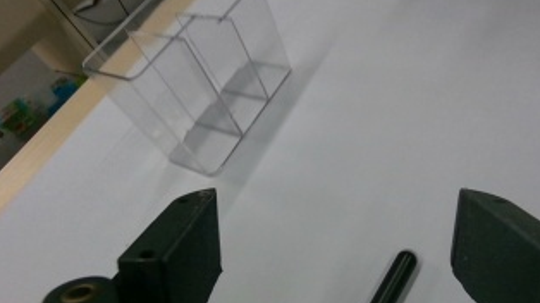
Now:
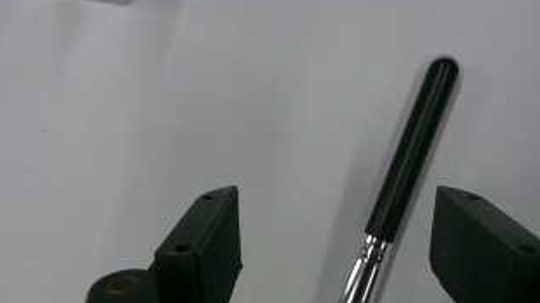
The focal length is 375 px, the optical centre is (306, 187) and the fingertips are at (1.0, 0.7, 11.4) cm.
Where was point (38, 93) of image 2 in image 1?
[130, 219]
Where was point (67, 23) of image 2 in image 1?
[169, 181]
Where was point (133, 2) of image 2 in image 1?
[217, 175]
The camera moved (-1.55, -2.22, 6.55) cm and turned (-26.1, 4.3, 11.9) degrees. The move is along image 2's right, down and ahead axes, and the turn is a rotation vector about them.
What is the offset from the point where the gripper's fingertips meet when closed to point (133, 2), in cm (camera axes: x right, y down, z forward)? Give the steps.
Match in image 1: (217, 175)
Lens distortion: small, but the point shifts too little to triangulate reliably
Estimated depth ≈ 19.4 cm
Right of the camera ≈ -9.1 cm
Down from the camera ≈ -9.7 cm
From the fingertips = (right, down, depth) - fingertips = (-9.1, -9.7, 19.4) - (1.0, 0.7, 11.4) = (-10.1, -10.4, 8.0) cm
Between the fingers? no
